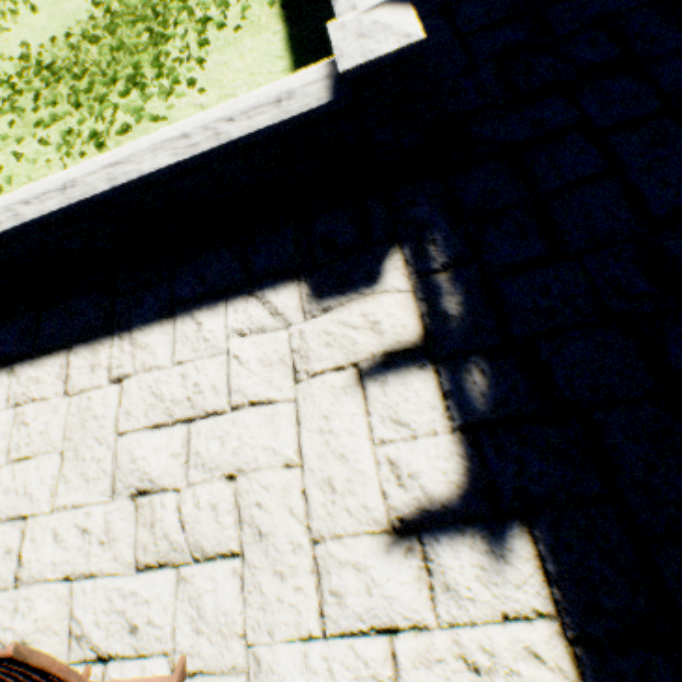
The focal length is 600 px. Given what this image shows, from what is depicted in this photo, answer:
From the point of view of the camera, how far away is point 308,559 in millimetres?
3076

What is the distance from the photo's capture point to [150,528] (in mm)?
3370

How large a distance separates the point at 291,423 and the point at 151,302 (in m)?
1.41

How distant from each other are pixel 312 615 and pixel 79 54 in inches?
237

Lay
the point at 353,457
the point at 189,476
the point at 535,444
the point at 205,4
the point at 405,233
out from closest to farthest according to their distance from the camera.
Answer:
the point at 535,444 < the point at 353,457 < the point at 189,476 < the point at 405,233 < the point at 205,4

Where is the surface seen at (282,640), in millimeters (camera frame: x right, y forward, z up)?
(-304, 2974, -1329)

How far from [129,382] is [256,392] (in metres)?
0.93

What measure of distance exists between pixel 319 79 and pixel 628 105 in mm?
1771

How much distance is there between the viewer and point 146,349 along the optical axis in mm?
3877

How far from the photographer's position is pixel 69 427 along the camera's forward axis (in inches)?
150

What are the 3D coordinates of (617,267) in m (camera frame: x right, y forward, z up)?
(1.33, 3.21, 0.40)

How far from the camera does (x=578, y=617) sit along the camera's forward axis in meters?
2.72

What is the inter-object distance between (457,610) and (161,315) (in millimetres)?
2382

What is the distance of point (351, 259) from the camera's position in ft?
12.1

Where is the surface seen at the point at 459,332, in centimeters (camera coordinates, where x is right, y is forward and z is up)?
(59, 331, 7)

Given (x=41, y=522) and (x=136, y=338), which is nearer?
(x=41, y=522)

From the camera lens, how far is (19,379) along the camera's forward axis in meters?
4.11

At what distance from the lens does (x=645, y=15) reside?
3757 millimetres

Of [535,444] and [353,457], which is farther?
[353,457]

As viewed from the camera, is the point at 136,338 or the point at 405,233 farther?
the point at 136,338

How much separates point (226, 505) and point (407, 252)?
1740mm

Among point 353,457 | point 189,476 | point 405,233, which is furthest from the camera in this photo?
point 405,233

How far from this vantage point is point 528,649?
2.72m
